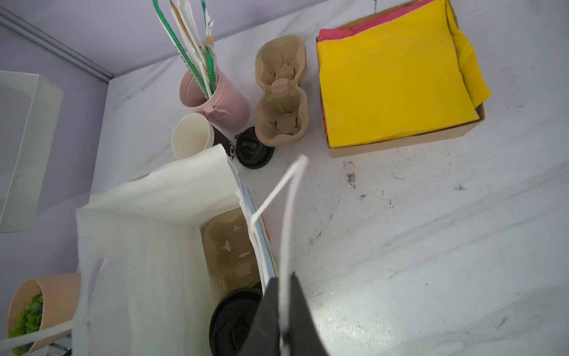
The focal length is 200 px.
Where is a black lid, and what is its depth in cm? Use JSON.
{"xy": [253, 153], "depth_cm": 41.9}
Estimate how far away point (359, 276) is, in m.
0.326
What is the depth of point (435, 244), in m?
0.301
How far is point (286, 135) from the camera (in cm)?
36.3
